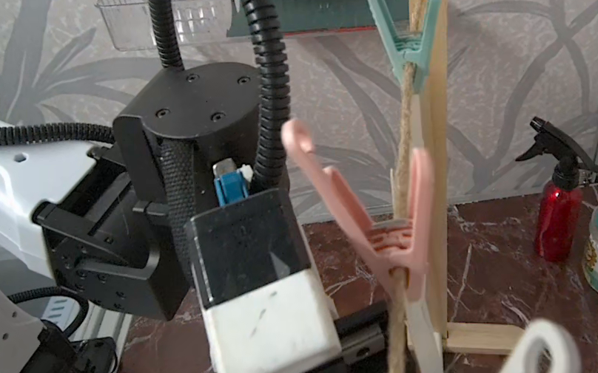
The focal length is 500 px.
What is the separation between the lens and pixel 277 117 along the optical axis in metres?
0.17

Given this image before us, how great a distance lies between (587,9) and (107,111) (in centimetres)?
68.8

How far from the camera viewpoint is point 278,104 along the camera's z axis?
171 millimetres

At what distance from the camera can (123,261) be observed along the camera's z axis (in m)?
0.27

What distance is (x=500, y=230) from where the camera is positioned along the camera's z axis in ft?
2.34

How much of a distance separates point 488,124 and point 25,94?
67.3cm

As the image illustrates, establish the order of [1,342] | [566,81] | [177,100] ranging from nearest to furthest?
[177,100] < [1,342] < [566,81]

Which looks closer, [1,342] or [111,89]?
[1,342]

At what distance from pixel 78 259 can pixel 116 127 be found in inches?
3.44

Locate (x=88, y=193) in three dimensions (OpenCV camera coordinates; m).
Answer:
(-0.113, 0.001, 0.289)

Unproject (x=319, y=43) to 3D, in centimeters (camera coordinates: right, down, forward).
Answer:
(2.9, -18.4, 66.8)

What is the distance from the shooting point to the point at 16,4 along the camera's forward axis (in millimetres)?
646

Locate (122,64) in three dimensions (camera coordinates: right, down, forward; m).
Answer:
(-0.237, -0.159, 0.697)

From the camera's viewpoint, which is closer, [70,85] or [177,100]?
[177,100]

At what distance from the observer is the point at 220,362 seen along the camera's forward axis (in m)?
0.14

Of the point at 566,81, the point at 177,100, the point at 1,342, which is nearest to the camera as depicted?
the point at 177,100

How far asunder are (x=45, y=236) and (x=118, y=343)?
46.9cm

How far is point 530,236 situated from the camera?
69.5 centimetres

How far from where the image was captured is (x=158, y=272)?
10.69 inches

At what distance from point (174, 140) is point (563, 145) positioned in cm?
51.5

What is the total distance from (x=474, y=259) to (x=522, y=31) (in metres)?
0.30

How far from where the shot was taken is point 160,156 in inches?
8.63
